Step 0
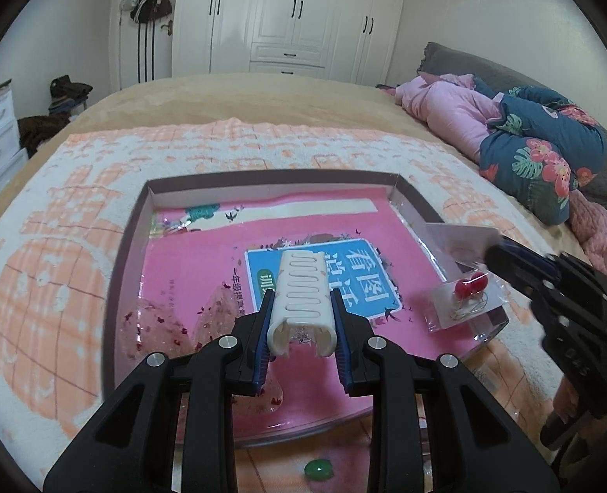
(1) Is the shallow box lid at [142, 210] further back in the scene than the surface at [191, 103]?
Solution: no
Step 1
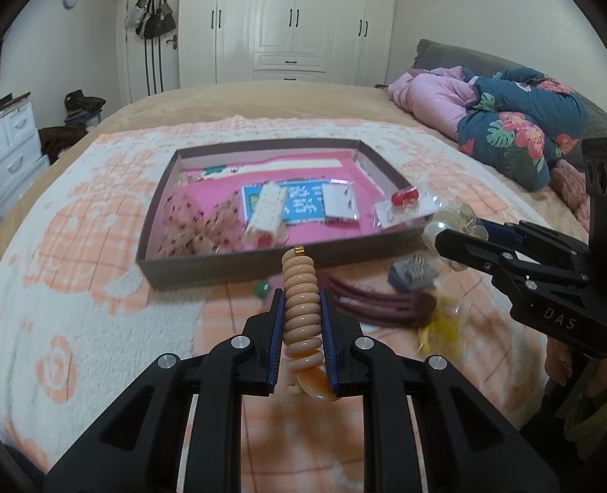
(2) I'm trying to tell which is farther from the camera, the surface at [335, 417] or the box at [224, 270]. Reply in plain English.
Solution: Between the surface at [335, 417] and the box at [224, 270], the object deeper in the scene is the box at [224, 270].
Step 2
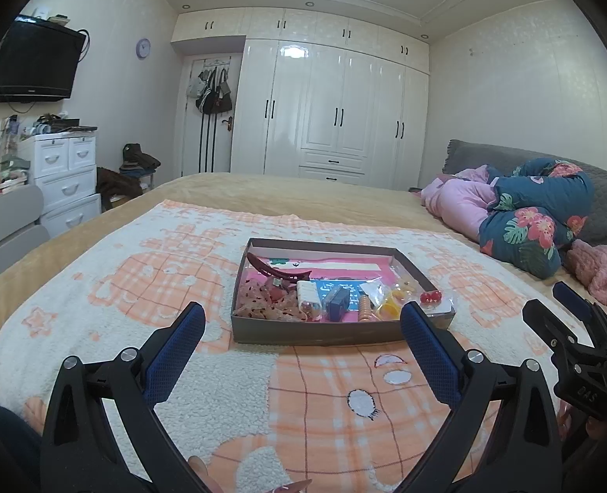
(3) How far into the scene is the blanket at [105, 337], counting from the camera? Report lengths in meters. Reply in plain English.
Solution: From the lens, the blanket at [105, 337] is about 0.193 m away.
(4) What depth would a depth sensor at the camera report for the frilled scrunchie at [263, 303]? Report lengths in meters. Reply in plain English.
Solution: By my estimate, the frilled scrunchie at [263, 303] is 0.271 m from the camera.
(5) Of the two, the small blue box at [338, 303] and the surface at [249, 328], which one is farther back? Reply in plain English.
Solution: Ranking the small blue box at [338, 303] and the surface at [249, 328] by depth, the farther comes out as the small blue box at [338, 303].
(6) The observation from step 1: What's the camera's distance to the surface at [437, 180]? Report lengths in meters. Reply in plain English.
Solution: Relative to the camera, the surface at [437, 180] sits at a depth of 0.376 m.
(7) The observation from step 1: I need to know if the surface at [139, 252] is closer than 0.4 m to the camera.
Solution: yes
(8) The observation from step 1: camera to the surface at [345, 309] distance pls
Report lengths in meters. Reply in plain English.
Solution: Relative to the camera, the surface at [345, 309] sits at a depth of 0.183 m.
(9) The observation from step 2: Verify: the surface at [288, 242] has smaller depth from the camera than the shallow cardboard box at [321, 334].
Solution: no
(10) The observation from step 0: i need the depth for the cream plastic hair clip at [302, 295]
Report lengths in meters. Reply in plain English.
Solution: The estimated depth of the cream plastic hair clip at [302, 295] from the camera is 0.108 m.
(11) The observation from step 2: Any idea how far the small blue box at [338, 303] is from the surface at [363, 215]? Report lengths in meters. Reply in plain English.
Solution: In the real scene, the small blue box at [338, 303] and the surface at [363, 215] are separated by 0.655 m, point to point.
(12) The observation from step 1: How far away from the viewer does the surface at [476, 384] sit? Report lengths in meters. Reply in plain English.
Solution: The surface at [476, 384] appears at a camera distance of 0.130 m.
